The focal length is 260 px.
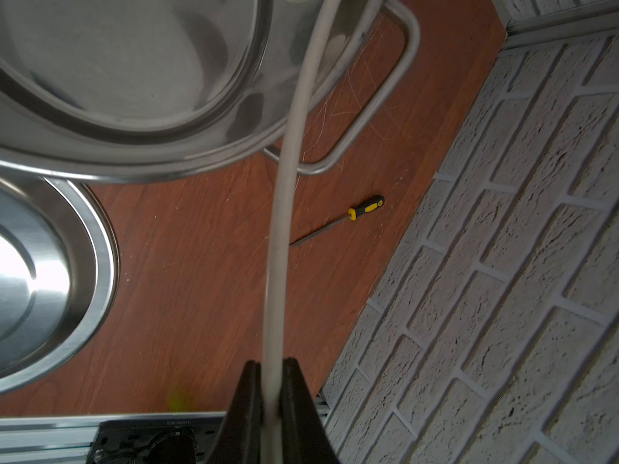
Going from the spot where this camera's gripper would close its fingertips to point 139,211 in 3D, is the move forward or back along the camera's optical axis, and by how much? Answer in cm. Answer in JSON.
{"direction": "forward", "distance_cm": 15.4}

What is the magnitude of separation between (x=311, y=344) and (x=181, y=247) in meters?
0.28

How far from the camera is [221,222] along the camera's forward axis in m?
0.30

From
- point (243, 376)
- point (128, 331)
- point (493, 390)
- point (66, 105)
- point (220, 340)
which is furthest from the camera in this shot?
point (493, 390)

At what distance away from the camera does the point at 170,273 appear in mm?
287

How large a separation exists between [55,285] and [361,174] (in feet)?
1.26

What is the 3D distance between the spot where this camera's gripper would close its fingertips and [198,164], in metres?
0.09

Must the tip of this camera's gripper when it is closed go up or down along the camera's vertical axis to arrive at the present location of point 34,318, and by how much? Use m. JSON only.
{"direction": "down", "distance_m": 0.027}

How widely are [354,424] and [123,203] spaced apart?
0.53 meters

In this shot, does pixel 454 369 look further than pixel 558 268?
Yes

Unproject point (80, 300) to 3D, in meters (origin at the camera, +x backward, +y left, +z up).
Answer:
(-0.238, 0.235, -0.066)

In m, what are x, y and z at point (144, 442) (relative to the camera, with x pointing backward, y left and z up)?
(-0.333, 0.228, -0.272)

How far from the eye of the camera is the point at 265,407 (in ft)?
0.24

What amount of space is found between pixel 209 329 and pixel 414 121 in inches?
16.17

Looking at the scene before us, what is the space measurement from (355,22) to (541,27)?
0.51 metres

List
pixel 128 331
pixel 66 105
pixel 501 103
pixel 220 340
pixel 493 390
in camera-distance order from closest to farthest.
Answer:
pixel 66 105
pixel 128 331
pixel 220 340
pixel 493 390
pixel 501 103

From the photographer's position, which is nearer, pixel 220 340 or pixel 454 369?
pixel 220 340

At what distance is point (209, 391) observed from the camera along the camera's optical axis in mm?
373

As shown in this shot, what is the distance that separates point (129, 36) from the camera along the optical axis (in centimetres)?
19.9

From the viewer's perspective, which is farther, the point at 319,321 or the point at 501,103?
the point at 501,103

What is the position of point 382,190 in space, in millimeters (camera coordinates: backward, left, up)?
(-426, -110, 61)

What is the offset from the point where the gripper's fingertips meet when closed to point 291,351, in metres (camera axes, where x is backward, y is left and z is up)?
(-0.343, 0.021, -0.137)

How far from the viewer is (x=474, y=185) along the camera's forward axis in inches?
18.80

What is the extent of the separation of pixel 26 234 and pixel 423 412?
546 millimetres

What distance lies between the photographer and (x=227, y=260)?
322 millimetres

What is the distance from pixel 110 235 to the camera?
0.24 metres

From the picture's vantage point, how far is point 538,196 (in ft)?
1.35
